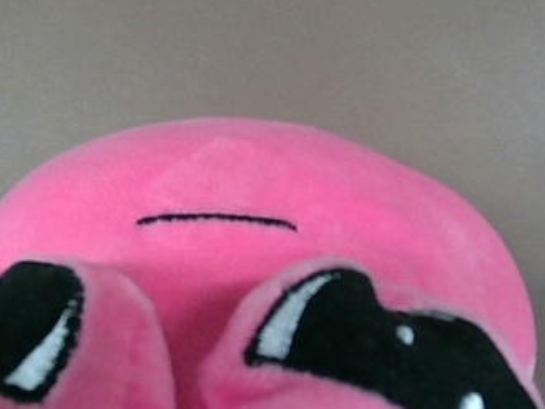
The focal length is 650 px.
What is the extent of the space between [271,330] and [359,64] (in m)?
0.178

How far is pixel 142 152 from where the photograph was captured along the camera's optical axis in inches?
6.74

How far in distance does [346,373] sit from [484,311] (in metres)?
0.092

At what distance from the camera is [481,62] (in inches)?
10.69

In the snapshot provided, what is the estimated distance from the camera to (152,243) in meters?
0.157

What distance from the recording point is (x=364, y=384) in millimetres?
103

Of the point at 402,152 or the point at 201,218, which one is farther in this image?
the point at 402,152

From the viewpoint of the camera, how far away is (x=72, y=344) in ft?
0.348

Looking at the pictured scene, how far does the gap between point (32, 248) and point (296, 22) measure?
156 mm

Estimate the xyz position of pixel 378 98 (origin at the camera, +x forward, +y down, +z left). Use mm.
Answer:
(271, -43, -43)

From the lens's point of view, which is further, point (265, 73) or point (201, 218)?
point (265, 73)

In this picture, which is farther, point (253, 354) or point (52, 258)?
point (52, 258)

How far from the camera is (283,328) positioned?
0.116 metres

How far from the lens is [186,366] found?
14.4 cm

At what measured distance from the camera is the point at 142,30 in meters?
0.271

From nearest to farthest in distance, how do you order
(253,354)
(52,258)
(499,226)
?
(253,354)
(52,258)
(499,226)

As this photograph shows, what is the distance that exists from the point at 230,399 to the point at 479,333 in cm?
5.0

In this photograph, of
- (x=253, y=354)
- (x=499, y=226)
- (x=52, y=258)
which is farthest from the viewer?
(x=499, y=226)

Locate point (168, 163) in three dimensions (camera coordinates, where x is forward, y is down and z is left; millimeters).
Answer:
(168, -10, 27)

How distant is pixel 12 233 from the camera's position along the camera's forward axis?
166mm

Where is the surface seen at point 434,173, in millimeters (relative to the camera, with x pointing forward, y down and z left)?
(270, -12, -67)

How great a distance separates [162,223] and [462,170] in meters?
0.155
